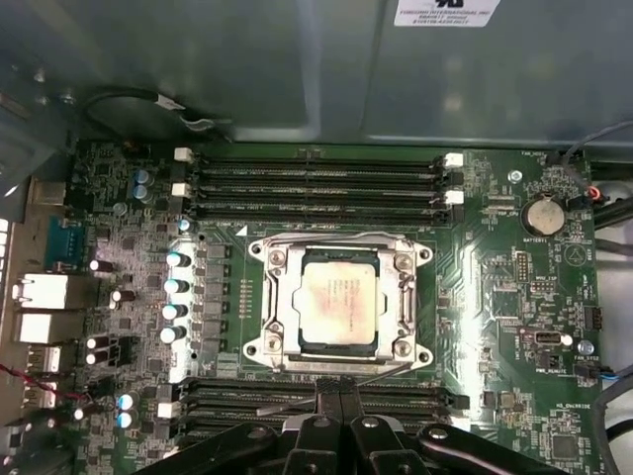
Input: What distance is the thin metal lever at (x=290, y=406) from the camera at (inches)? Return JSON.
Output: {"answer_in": 8.2}
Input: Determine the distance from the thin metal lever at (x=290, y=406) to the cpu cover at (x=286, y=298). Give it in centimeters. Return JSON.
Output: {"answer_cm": 5.7}
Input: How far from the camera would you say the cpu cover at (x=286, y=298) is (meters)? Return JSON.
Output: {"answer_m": 0.213}
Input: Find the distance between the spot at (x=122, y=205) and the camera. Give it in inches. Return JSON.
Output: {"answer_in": 8.9}
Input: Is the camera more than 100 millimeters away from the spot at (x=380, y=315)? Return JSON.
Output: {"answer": true}
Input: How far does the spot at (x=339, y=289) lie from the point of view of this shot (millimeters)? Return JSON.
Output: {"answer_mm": 211}
